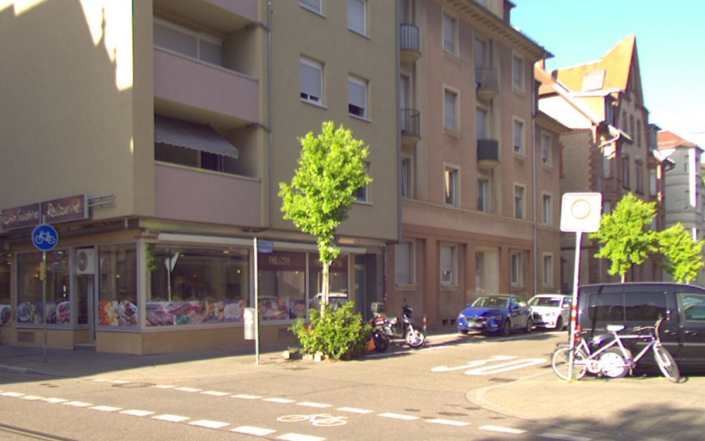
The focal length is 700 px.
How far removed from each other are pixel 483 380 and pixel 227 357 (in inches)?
249

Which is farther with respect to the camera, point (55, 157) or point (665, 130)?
point (665, 130)

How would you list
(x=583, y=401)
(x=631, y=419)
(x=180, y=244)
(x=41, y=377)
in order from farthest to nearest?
(x=180, y=244) > (x=41, y=377) > (x=583, y=401) > (x=631, y=419)

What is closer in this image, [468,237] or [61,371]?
[61,371]

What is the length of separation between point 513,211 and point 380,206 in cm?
1286

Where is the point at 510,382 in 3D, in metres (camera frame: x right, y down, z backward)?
(3.04, 3.05, -13.68)

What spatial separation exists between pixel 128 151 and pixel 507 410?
422 inches

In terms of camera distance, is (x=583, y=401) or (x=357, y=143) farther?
(x=357, y=143)

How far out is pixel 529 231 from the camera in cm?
3679

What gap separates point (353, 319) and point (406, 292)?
10387mm

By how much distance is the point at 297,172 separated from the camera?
20927mm

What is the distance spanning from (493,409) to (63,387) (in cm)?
722

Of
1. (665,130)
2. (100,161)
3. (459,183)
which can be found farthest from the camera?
(665,130)

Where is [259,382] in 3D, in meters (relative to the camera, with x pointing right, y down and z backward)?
(-1.65, 2.81, -12.23)

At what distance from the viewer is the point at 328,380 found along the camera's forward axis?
12660 millimetres

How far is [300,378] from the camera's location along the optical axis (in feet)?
42.6

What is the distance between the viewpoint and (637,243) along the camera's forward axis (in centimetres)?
3624

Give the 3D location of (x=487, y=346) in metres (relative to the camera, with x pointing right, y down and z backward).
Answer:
(4.02, 3.69, -21.27)

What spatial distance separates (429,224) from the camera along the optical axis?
28586mm

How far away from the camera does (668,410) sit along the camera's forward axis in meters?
9.10

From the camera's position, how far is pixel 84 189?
17150 mm

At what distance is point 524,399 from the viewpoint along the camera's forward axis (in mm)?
10213

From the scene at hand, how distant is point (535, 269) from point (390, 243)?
14.0m
